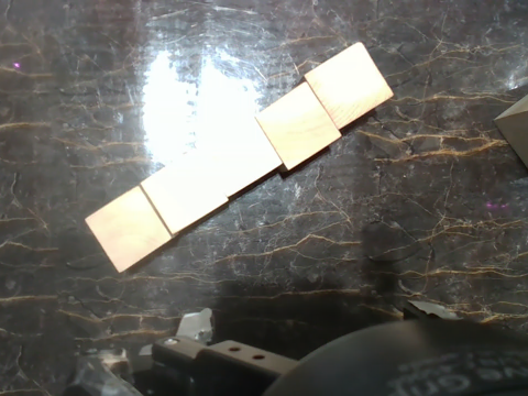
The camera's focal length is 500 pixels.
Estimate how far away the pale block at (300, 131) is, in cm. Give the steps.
Actual size ≈ 4.9 cm
Edge pixels: (279, 99), (315, 153)
Apparent size = √((315 − 279)² + (153 − 99)²) = 65 px
Distance from the camera = focal length × actual size ÷ apparent size = 500 × 4.9 ÷ 65 = 37.7 cm
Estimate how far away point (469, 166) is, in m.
0.42
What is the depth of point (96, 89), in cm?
42.3
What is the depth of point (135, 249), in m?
0.38
